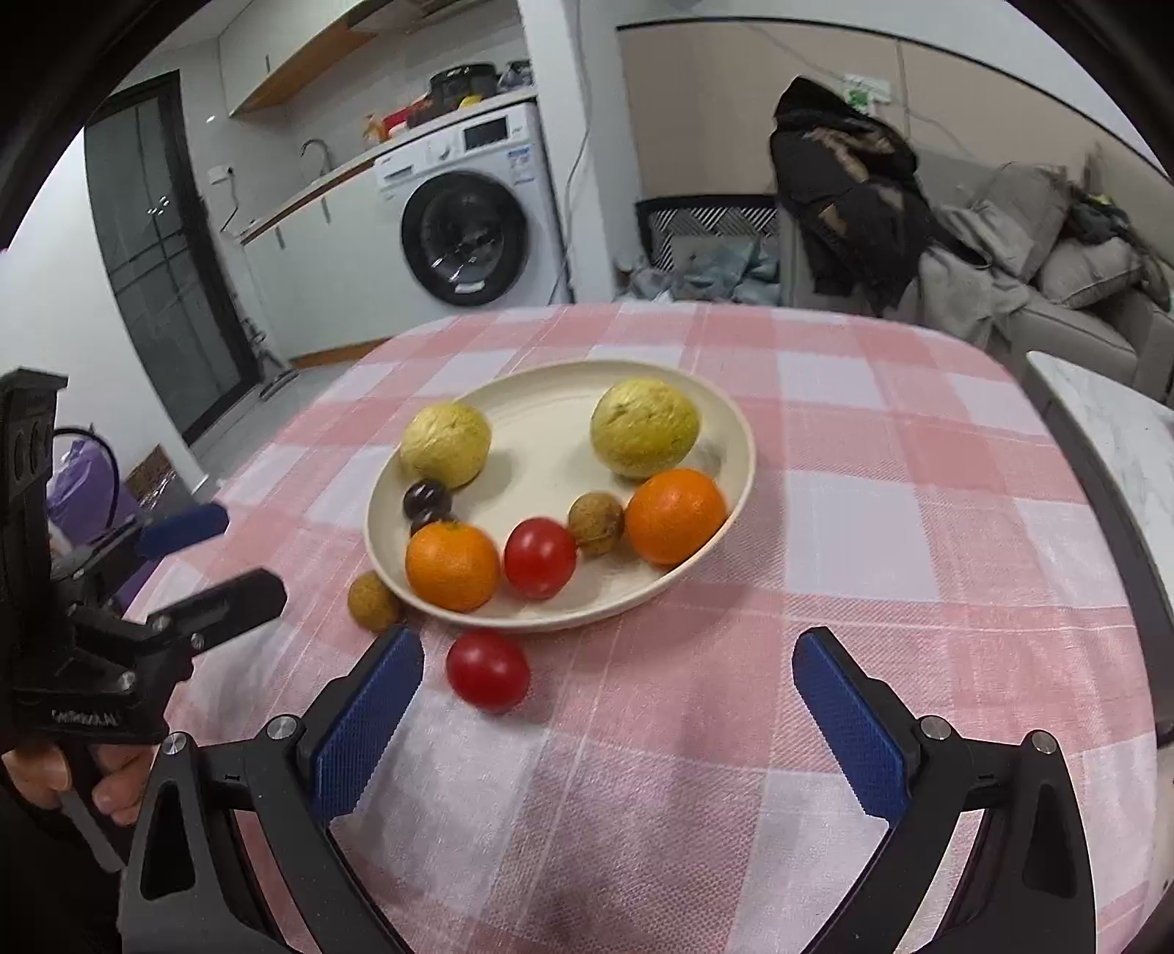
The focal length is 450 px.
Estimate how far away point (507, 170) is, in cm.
100.4
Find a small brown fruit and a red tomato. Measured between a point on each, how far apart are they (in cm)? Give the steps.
Small brown fruit: pixel (596, 514), depth: about 18.3 cm
Red tomato: pixel (540, 548), depth: about 16.8 cm
Gap across the image: about 2.4 cm
Depth gap = 18.3 - 16.8 = 1.5 cm
Straight-line distance = sqrt(gap across the image^2 + depth gap^2) = sqrt(2.4^2 + 1.5^2) = 2.8 cm
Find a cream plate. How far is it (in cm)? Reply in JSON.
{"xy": [540, 465], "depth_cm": 25.0}
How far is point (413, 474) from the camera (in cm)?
22.5
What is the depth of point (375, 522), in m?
0.20
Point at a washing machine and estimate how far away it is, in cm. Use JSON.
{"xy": [467, 194], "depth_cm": 106.8}
